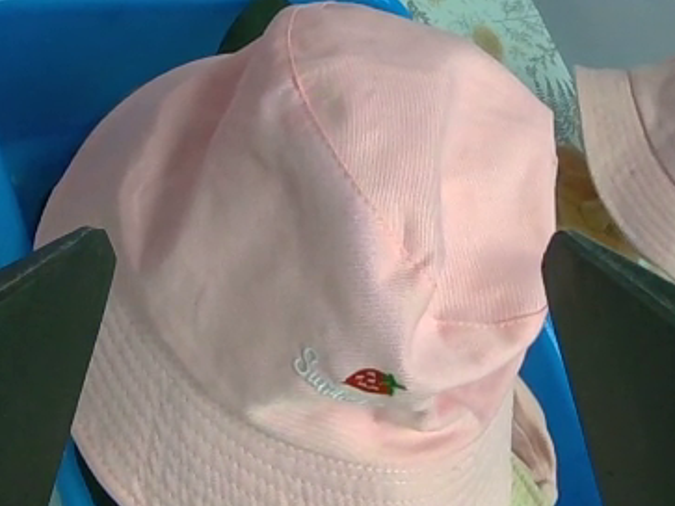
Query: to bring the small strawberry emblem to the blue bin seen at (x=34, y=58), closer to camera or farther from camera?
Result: Farther.
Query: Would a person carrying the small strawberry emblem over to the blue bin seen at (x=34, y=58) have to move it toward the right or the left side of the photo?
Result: Left.
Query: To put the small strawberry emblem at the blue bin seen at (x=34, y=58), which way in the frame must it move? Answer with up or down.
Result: Up.
